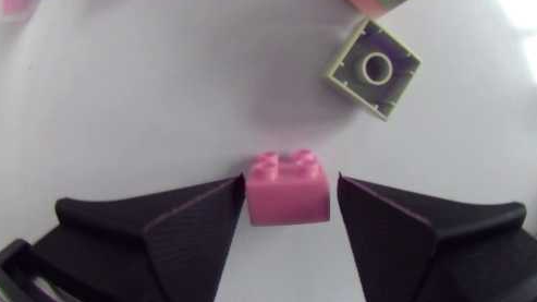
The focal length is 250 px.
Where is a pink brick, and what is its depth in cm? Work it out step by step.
Pixel: (287, 184)
Endpoints: (246, 190), (328, 185)
Span in the image = sqrt((328 - 246)^2 + (190 - 185)^2) = 82 px
Actual span ≈ 3.1 cm
Depth = focal length * actual span / span in the image = 250 * 3.1 / 82 = 9.5 cm
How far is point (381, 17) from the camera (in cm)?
11.3
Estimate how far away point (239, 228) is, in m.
0.12
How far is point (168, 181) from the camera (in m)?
0.12
